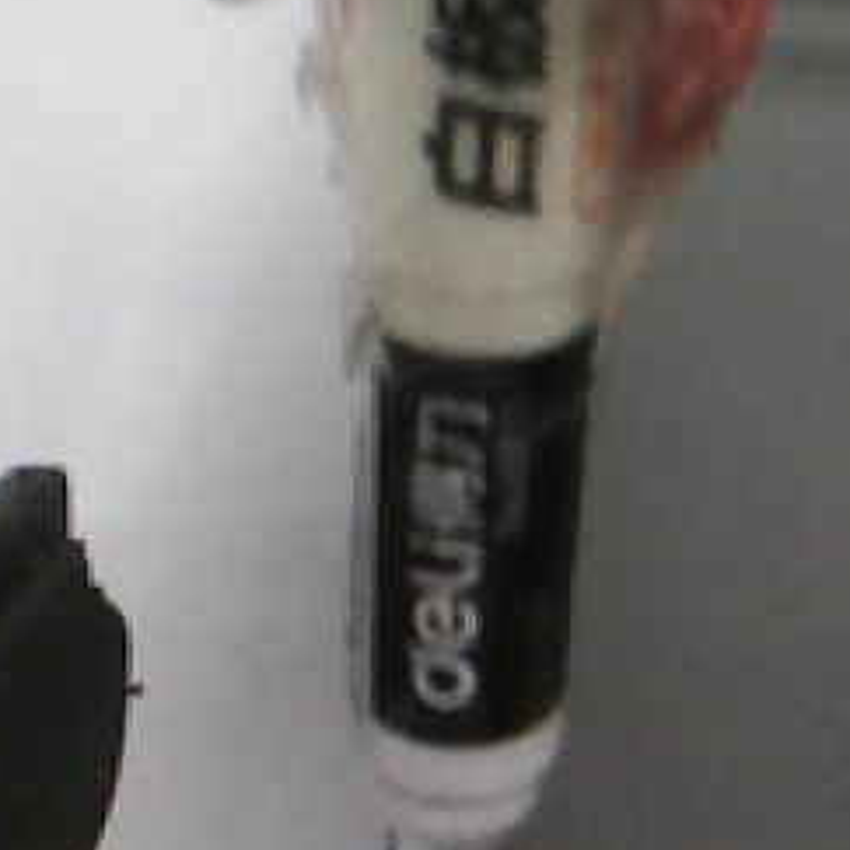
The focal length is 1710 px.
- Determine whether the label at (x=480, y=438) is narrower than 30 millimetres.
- yep
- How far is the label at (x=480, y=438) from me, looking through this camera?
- 0.101 metres.
